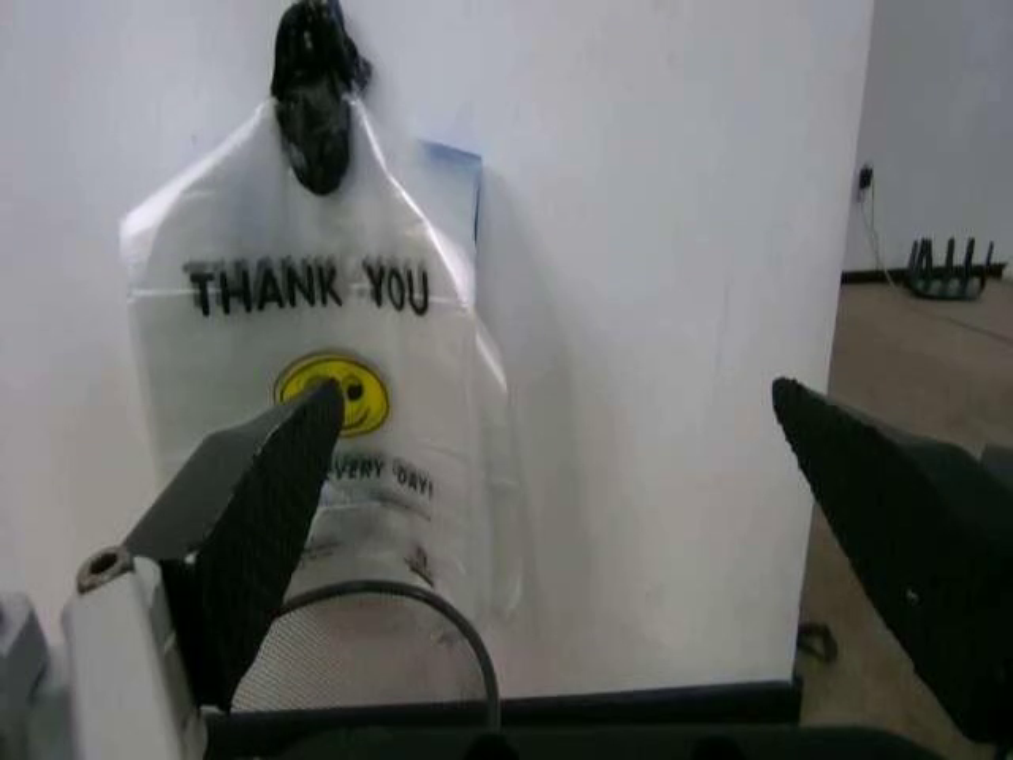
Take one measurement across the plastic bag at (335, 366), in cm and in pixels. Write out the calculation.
True size ≈ 30.3 cm
Edges: (145, 401), (488, 339)
Apparent size = √((488 - 145)² + (401 - 339)²) = 349 px
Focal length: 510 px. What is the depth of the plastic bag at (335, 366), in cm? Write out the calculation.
Depth = focal length × true size / apparent size = 510 × 30.3 / 349 = 44.3 cm
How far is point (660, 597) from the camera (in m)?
0.591
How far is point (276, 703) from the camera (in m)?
0.539
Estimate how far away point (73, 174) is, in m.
0.481
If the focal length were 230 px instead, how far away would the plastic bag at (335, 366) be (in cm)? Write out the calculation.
Depth = focal length × true size / apparent size = 230 × 30.3 / 349 = 20.0 cm
